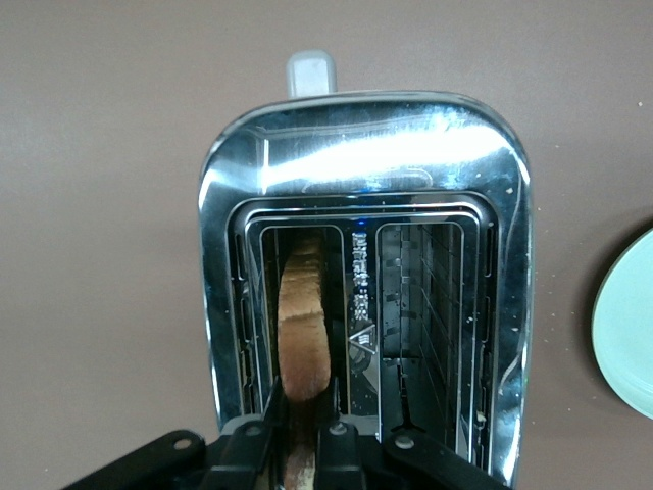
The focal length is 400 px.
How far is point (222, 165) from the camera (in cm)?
17.0
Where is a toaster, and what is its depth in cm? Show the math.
Pixel: (411, 181)
Edge pixels: (204, 289), (532, 289)
Apparent span = 532 - 204 = 328 px
Real span ~ 14.6 cm
Depth = focal length * real span / apparent span = 400 * 14.6 / 328 = 17.8 cm
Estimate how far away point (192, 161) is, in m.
0.36
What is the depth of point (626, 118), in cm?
31.7
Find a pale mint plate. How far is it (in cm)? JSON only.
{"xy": [622, 324], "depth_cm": 33.9}
